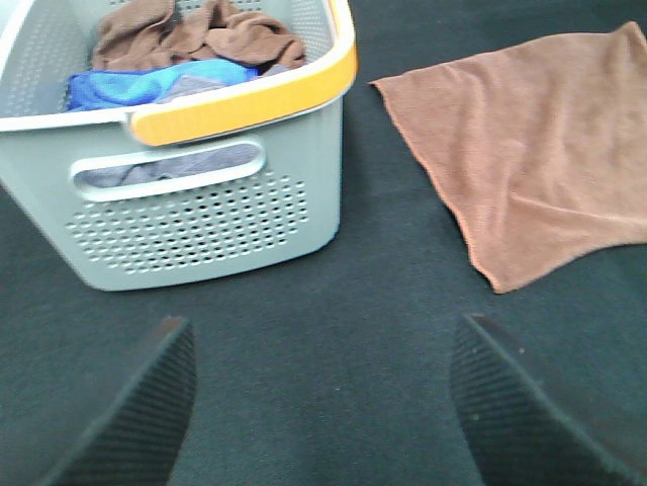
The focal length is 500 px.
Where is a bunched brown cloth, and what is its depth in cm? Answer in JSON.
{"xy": [191, 34], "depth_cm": 58.7}
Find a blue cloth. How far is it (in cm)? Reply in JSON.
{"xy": [152, 81], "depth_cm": 50.0}
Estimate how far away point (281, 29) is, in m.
0.57
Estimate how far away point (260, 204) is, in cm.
36.9
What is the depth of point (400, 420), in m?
0.35
